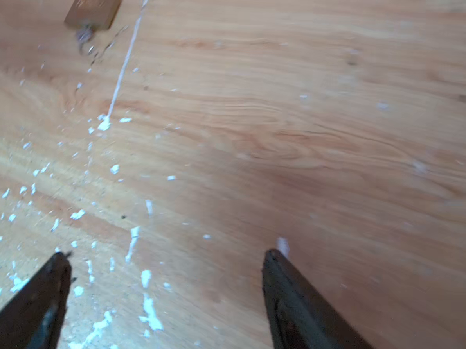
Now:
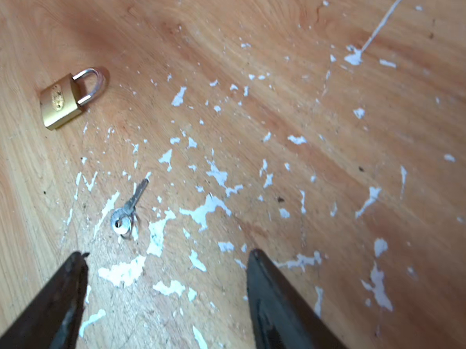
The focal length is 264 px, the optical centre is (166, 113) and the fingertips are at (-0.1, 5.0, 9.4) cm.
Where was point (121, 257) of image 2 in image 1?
out of view
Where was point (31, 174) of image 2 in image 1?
out of view
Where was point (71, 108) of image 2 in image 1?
out of view
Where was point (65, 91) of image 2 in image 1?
out of view
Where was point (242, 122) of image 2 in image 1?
[34, 220]
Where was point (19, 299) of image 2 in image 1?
out of view
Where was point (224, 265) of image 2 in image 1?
out of view
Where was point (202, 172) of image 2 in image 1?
[7, 292]
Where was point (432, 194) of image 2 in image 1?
[167, 212]
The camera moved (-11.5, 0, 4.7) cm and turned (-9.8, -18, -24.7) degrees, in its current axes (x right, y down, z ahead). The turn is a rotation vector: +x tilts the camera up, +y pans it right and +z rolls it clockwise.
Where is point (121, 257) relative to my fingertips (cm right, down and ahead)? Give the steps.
Same point in image 1: out of view, so can't triangulate
Depth by eye ≈ 19.9 cm
Right of the camera ≈ -3.4 cm
Down from the camera ≈ 10.2 cm
From the fingertips = (right, down, depth) − fingertips = (-3.4, 10.2, 19.9) − (-0.1, 5.0, 9.4) = (-3.3, 5.2, 10.5) cm
Between the fingers? no
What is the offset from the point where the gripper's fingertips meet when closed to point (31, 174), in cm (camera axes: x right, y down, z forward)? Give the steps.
Same point in image 1: out of view, so can't triangulate
Depth by eye ≈ 26.4 cm
Right of the camera ≈ -13.4 cm
Down from the camera ≈ 5.7 cm
From the fingertips = (right, down, depth) − fingertips = (-13.4, 5.7, 26.4) − (-0.1, 5.0, 9.4) = (-13.3, 0.7, 17.0) cm
Between the fingers? no
